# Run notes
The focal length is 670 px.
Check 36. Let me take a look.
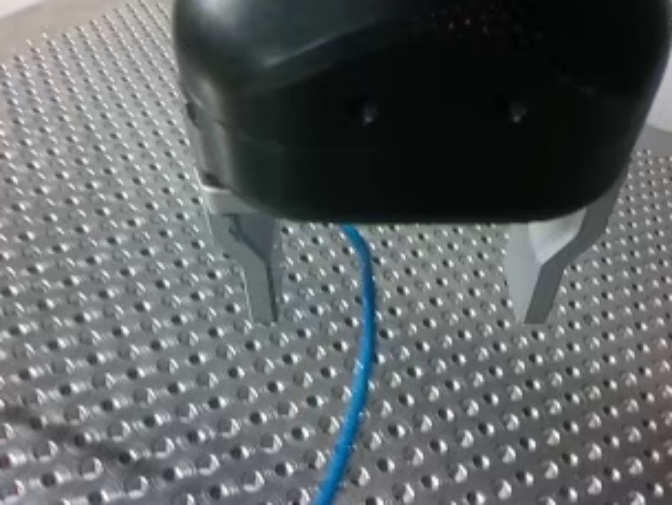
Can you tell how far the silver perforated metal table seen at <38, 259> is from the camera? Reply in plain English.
It's roughly 355 millimetres from the lens.

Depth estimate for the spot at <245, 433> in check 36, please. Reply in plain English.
Its depth is about 291 millimetres.

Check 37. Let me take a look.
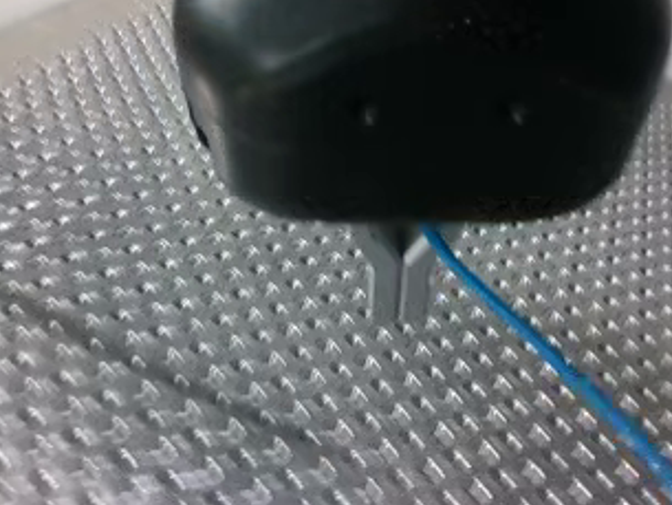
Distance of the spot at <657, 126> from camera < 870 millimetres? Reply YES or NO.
YES

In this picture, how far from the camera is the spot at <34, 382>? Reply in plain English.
Close to 273 millimetres.

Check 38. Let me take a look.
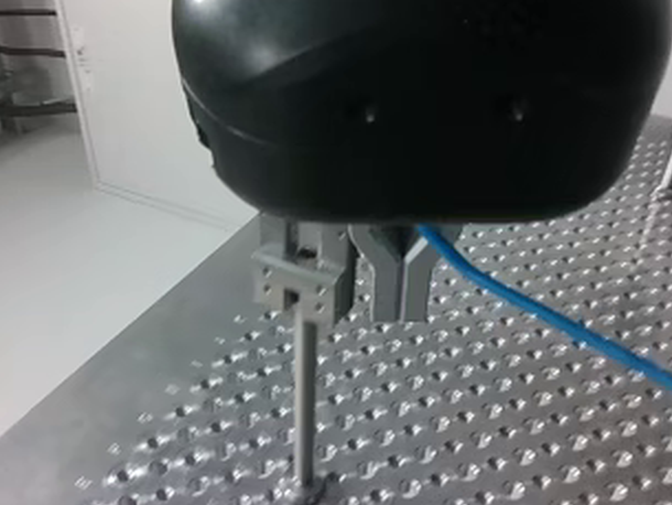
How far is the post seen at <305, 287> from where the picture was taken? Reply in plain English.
Around 206 millimetres.

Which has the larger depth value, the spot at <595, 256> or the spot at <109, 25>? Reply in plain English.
Farther: the spot at <109, 25>

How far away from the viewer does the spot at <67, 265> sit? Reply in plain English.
1549 millimetres from the camera.

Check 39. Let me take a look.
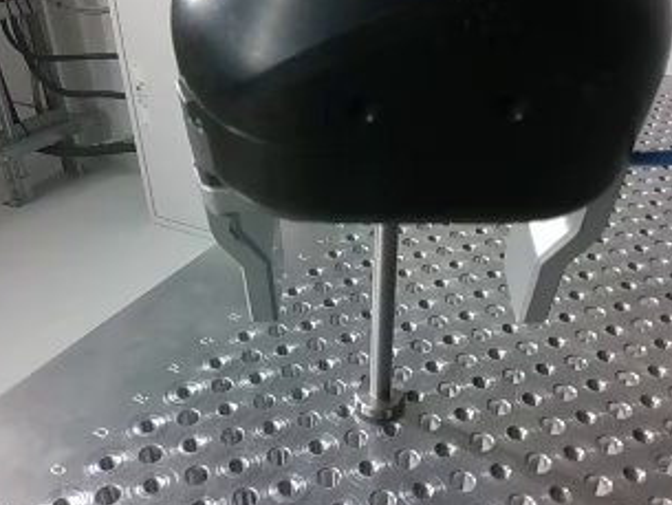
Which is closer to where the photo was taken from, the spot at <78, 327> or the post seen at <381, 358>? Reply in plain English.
The post seen at <381, 358>, I think.

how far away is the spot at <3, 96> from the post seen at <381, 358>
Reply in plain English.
Straight line: 1873 millimetres.

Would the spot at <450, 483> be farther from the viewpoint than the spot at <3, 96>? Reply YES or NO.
NO

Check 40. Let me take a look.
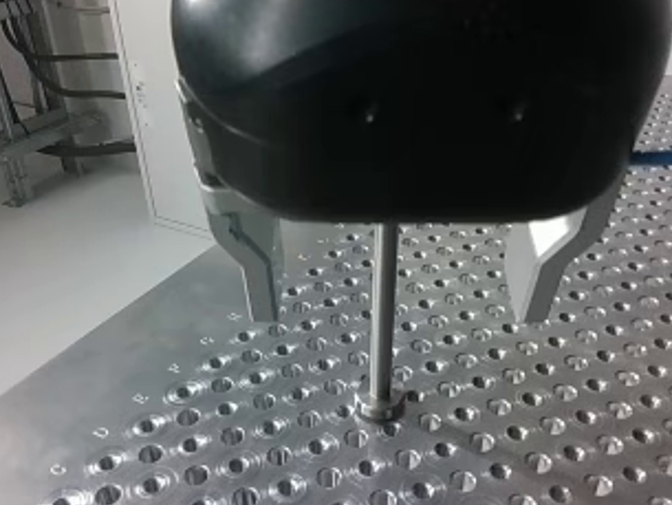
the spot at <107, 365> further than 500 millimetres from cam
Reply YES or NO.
NO

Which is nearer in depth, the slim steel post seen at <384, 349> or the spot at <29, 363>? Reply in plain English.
Going with the slim steel post seen at <384, 349>.

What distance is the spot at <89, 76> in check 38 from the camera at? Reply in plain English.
Estimated at 1602 millimetres.

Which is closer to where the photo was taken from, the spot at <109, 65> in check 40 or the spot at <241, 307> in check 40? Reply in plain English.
I'd say the spot at <241, 307> in check 40.

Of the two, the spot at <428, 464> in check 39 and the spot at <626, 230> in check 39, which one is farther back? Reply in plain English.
Probably the spot at <626, 230> in check 39.

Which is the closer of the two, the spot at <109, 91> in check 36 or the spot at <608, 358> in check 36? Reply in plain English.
Closer: the spot at <608, 358> in check 36

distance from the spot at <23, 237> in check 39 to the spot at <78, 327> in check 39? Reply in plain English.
Roughly 474 millimetres in a straight line.

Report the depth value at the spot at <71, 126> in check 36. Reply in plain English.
It's roughly 465 millimetres from the lens.

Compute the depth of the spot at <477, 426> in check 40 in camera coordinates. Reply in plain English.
246 millimetres.

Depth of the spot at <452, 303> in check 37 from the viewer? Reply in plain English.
The spot at <452, 303> in check 37 sits about 352 millimetres away.

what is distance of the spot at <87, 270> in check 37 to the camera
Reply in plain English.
324 millimetres or so.

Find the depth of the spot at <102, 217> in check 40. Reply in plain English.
I'd estimate 1874 millimetres.

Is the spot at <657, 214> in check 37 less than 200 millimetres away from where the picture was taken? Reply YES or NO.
NO

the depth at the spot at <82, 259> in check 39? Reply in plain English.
1693 millimetres, roughly.

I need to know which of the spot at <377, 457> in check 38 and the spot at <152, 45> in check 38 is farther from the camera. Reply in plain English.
Farther: the spot at <152, 45> in check 38

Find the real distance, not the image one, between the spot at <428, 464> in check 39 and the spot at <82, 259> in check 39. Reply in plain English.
Best guess: 1607 millimetres.

